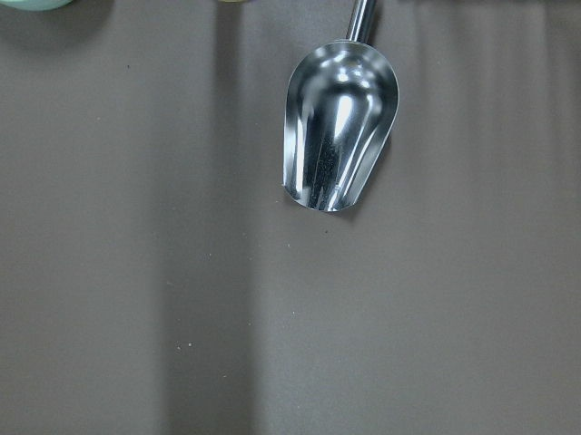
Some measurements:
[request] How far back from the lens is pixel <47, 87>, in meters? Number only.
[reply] 0.413
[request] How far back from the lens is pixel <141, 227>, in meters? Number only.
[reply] 0.403
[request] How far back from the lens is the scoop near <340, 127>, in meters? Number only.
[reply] 0.377
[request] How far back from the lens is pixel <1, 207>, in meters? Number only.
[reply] 0.408
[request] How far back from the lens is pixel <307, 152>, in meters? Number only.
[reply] 0.379
